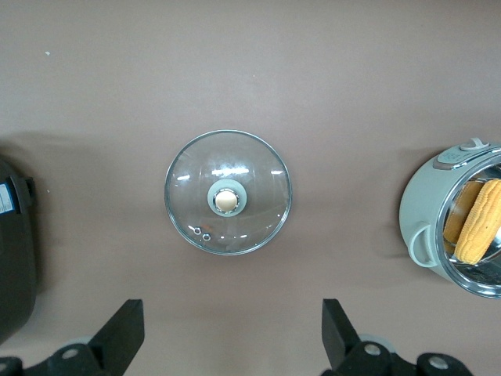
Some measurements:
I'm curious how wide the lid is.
The lid: about 23.9 cm.

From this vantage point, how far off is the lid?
Its depth is about 51.8 cm.

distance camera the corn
Estimated at 49.4 cm.

